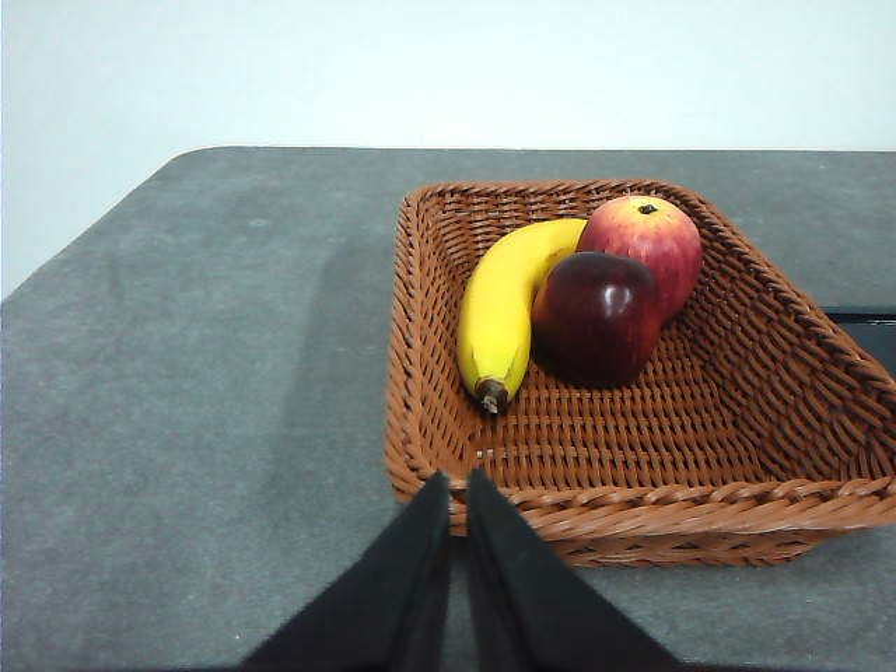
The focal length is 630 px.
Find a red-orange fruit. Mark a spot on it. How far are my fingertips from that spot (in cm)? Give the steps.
Where the fingertips would meet: pixel (463, 489), depth ≈ 12.3 cm
Red-orange fruit: pixel (646, 242), depth ≈ 33.5 cm
Ahead = object depth - fingertip depth = 33.5 - 12.3 = 21.2 cm
Right of the fingertips ≈ 9.8 cm
Down from the fingertips ≈ -7.9 cm
Straight-line distance = √(ahead² + right² + down²) = √(21.2² + 9.8² + (-7.9)²) = 24.7 cm
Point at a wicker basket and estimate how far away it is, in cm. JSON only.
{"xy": [618, 511], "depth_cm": 19.5}
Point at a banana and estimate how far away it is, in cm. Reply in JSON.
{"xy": [506, 310], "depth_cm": 31.9}
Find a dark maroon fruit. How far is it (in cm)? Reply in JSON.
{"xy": [595, 317], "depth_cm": 30.1}
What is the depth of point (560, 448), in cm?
28.9
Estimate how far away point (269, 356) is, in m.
0.365
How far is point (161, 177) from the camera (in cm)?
62.7
